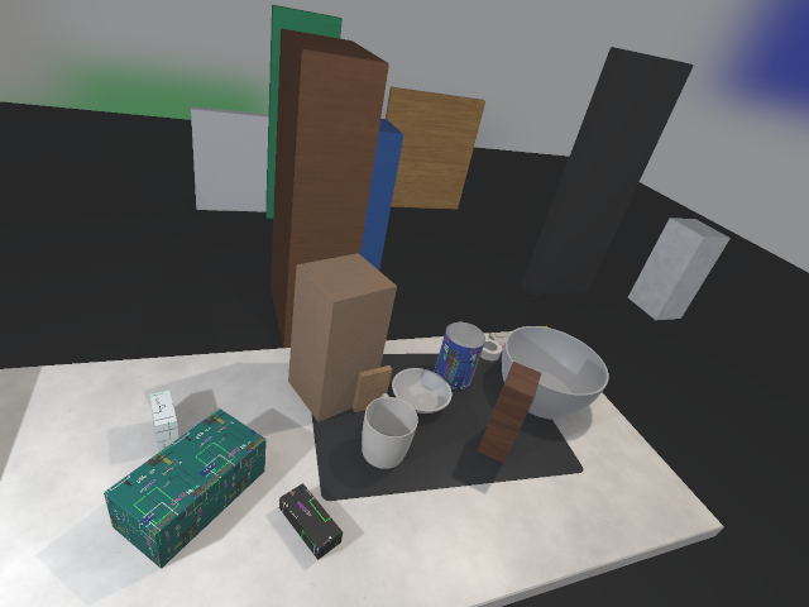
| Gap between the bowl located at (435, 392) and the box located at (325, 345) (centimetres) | 2.9 centimetres |
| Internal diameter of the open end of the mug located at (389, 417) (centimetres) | 7.7 centimetres |
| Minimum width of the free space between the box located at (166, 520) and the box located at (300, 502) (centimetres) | 5.4 centimetres |
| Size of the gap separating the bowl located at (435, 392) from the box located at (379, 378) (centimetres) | 1.2 centimetres |
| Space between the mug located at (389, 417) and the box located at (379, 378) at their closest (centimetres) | 2.3 centimetres |
